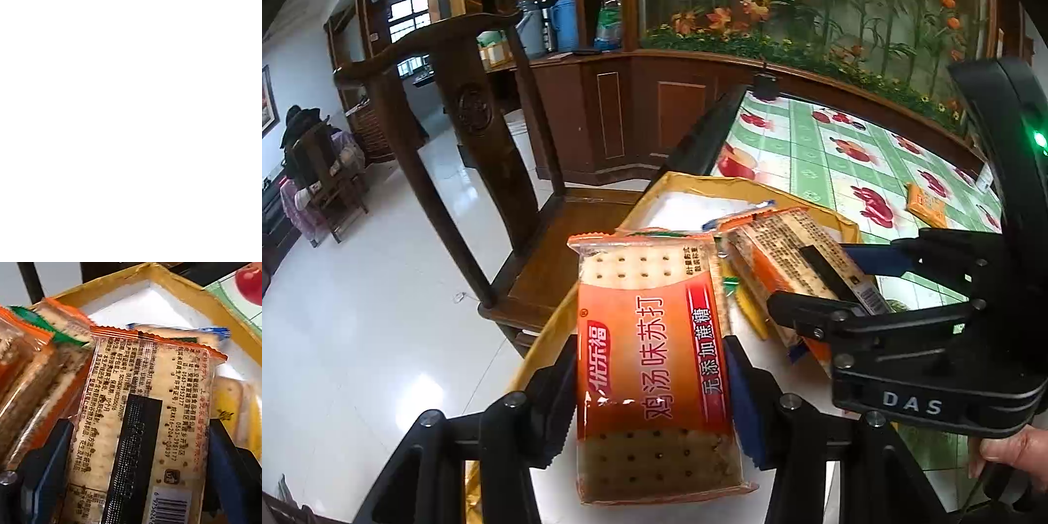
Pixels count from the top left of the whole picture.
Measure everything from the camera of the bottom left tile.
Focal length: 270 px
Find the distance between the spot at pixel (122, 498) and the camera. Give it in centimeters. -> 9.9 centimeters
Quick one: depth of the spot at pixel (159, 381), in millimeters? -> 121 millimeters
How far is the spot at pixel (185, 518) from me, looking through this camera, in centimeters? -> 9.5 centimeters
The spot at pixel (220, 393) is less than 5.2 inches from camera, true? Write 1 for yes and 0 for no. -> 0
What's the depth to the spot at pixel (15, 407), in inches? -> 5.0 inches
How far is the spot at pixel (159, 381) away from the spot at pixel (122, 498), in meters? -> 0.053 meters
